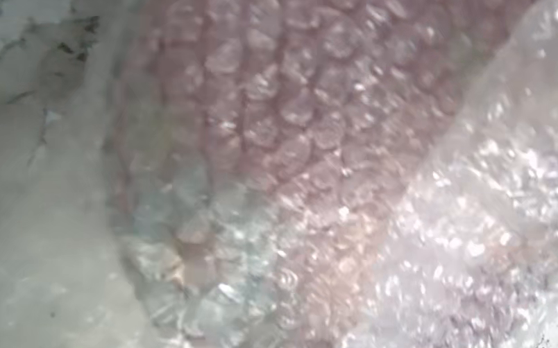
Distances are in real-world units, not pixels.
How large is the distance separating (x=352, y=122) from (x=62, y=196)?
83 millimetres

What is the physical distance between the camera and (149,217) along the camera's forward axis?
0.143m

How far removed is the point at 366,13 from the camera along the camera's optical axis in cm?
14.0

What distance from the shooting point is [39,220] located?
13.7 centimetres

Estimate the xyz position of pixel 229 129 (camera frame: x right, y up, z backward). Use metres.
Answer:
(-0.013, 0.011, -0.141)

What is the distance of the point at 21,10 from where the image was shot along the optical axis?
0.127 metres

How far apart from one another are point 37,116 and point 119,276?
0.148 ft

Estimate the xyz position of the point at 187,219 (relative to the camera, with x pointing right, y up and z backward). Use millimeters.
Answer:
(-26, -14, -145)

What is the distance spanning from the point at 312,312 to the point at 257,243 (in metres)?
0.032

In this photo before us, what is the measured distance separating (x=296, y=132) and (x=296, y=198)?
1.9 cm

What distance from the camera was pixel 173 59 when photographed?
136 mm

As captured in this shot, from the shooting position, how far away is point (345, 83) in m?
0.142

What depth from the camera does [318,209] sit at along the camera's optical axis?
14.8 centimetres

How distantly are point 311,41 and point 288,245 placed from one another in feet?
0.191

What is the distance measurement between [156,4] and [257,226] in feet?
0.203

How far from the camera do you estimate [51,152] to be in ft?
0.442

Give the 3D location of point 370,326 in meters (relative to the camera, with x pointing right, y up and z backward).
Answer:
(0.034, -0.053, -0.164)

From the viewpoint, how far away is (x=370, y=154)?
0.147 m
